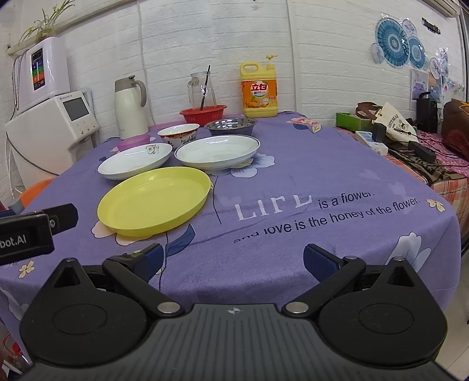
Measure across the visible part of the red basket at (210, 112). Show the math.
True size ≈ 14.2 cm
Opposite edges: (184, 119), (223, 114)
Size in pixels = sqrt((223 - 184)^2 + (119 - 114)^2) = 39 px
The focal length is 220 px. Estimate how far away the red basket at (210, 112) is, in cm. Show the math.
Depth = focal length * true size / size in pixels = 220 * 14.2 / 39 = 80.1 cm
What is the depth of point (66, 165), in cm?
69.7
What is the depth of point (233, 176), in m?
0.37
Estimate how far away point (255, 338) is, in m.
0.04
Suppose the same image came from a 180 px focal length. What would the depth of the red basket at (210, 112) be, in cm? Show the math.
Depth = focal length * true size / size in pixels = 180 * 14.2 / 39 = 65.5 cm
